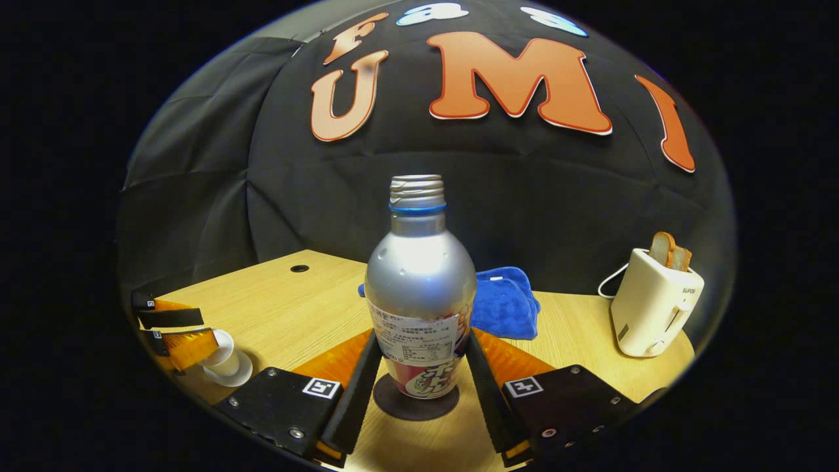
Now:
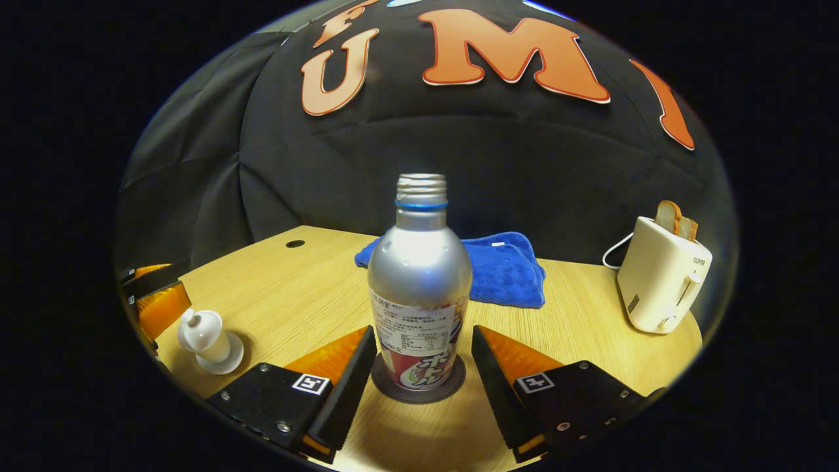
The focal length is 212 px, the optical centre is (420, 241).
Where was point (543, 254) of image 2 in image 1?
[539, 287]
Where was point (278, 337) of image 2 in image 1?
[286, 358]
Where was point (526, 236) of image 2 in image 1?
[523, 270]
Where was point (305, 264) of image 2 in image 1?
[309, 290]
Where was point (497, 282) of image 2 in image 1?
[493, 316]
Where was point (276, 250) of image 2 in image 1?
[281, 273]
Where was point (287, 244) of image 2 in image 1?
[291, 268]
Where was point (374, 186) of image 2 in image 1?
[378, 218]
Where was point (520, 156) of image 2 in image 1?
[520, 193]
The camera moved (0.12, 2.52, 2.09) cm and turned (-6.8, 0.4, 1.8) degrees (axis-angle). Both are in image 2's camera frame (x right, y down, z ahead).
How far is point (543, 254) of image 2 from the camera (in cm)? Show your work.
Same point in image 1: (539, 287)
Lens distortion: too large to triangulate
Depth by eye ~ 41.2 cm
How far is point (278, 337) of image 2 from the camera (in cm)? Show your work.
Same point in image 1: (286, 358)
Lens distortion: too large to triangulate
Depth by eye ~ 20.8 cm
